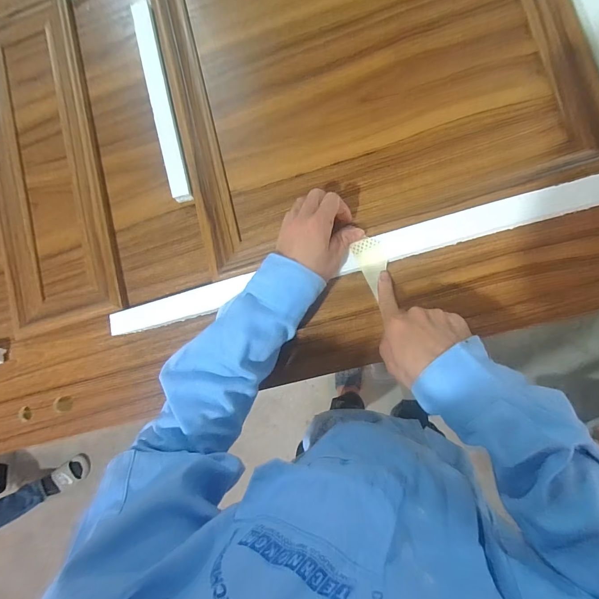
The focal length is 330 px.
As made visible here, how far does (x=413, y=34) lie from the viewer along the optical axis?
0.438 metres

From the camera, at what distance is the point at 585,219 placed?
0.386 metres

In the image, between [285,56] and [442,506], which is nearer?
[442,506]

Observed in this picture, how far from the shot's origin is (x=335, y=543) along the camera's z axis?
230 mm

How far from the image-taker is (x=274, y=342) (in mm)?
371

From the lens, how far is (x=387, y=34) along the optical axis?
44.4 cm

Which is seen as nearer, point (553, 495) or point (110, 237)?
point (553, 495)

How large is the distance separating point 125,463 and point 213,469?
0.087 metres

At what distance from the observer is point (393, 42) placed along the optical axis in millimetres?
442

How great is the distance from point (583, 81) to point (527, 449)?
0.431m

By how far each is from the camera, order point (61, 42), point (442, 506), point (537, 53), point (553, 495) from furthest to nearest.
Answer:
point (61, 42)
point (537, 53)
point (442, 506)
point (553, 495)

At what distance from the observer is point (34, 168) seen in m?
0.508

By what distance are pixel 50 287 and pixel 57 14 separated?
1.351 ft

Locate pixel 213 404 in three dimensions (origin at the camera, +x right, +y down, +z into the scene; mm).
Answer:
(-89, 110, 347)

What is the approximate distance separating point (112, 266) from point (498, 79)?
56.2cm

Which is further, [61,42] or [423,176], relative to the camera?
[61,42]

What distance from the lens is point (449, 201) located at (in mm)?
406

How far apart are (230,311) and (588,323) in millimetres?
1465

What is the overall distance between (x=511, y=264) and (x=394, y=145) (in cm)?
21.0

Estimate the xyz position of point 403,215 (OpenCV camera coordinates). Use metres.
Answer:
(0.131, -0.105, 0.414)

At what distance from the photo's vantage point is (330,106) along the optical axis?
0.450 meters

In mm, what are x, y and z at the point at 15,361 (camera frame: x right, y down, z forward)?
(-410, 91, 488)

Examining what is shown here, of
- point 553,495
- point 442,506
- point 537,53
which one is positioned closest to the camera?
point 553,495
